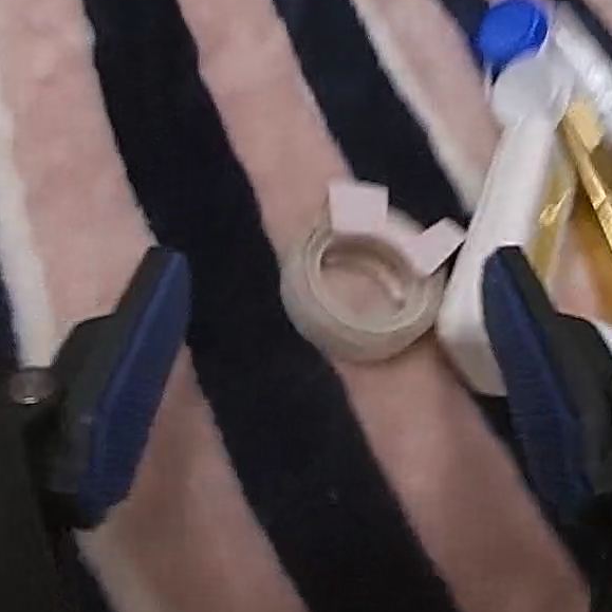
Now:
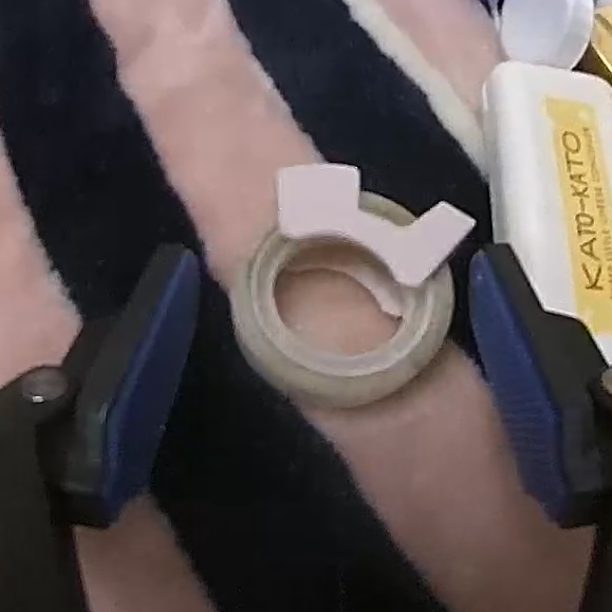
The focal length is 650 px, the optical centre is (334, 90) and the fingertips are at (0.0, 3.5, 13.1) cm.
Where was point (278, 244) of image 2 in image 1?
[325, 234]
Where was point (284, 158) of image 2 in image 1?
[324, 161]
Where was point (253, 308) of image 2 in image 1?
[306, 275]
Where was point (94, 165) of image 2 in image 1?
[177, 135]
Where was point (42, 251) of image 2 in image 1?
[132, 191]
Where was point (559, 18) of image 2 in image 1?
[543, 99]
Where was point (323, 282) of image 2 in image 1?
[349, 269]
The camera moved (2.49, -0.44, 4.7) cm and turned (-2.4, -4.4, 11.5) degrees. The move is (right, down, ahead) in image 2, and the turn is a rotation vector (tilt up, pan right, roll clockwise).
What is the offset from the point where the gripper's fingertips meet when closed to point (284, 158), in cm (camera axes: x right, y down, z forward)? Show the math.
Match in image 1: (324, 161)
Lens distortion: small
Without the rotation = (324, 161) rotated by (2.4, 4.4, -11.5) degrees = (385, 129)
Shift in x = 385 - 284 = 101 px
Pixels from centre = 385 - 334 = 51 px
Depth = (focal length * move right - pixels from centre * move ahead) / shift = (650 * 2.49 - 51 * 4.7) / 101 = (1618.5 - 239.7) / 101 = 1378.8 / 101 = 13.7 cm
Right of the camera = (x - centre x) * depth / focal length = (284 - 334) * 13.7 / 650 = -1.1 cm
Down from the camera = (y - centre y) * depth / focal length = (158 - 90) * 13.7 / 650 = 1.4 cm
Offset = (right, down, depth) - fingertips = (-1.1, 1.4, 13.7) - (0.0, 3.5, 13.1) = (-1.1, -2.1, 0.6) cm
If I closed now, would that point be between the fingertips? maybe
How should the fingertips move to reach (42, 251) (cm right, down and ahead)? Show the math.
Match in image 1: (132, 191)
Lens distortion: too large to triangulate
Estimated depth ≈ 11.9 cm
Right of the camera ≈ -5.9 cm
Down from the camera ≈ 3.2 cm
Offset = (right, down, depth) - fingertips = (-5.9, 3.2, 11.9) - (0.0, 3.5, 13.1) = (-5.9, -0.3, -1.2) cm
If I closed now, would that point be between the fingertips? no
